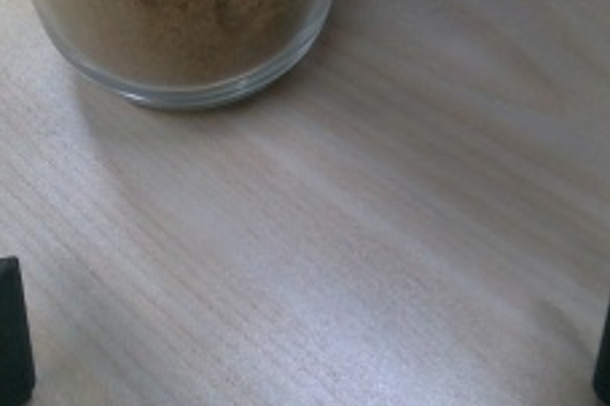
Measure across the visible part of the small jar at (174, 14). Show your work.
True size ≈ 6.4 cm
Endpoints: (38, 14), (326, 14)
Size in the image = 326 - 38 = 288 px
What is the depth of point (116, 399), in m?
0.12
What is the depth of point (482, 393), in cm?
11.6
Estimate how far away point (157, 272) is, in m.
0.13
